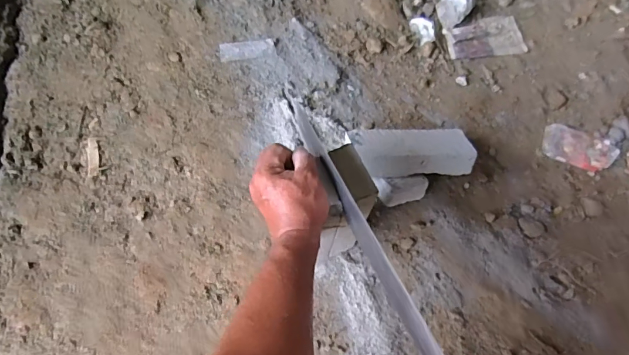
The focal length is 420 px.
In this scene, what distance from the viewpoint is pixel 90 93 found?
81.0 cm

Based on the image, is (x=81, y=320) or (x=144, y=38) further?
(x=144, y=38)

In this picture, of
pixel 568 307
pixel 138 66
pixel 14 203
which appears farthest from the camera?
pixel 138 66

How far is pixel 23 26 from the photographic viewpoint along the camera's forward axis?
916mm

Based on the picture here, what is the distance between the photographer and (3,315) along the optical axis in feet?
2.22

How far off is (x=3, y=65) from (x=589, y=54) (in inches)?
47.63

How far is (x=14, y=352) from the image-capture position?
2.123 feet

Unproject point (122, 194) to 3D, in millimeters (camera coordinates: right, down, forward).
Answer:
(-332, 29, 725)

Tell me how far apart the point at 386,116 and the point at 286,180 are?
36.9 centimetres

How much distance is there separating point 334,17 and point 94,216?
0.58 m

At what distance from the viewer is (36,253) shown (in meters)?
0.70

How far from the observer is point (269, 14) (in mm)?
836

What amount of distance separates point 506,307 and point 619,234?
0.762ft

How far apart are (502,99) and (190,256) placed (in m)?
0.62

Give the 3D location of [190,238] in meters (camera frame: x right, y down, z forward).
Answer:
(-0.202, 0.100, 0.683)

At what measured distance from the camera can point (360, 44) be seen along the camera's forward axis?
811 mm

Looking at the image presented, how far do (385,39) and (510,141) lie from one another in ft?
0.99

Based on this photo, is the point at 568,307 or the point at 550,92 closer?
the point at 568,307

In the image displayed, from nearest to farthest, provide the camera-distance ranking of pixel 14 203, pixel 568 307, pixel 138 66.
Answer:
pixel 568 307 < pixel 14 203 < pixel 138 66

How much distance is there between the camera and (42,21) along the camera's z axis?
2.907 ft

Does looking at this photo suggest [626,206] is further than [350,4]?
No

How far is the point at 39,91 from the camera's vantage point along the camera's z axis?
82.7cm

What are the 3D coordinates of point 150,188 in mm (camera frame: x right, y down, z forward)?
(-283, 19, 722)
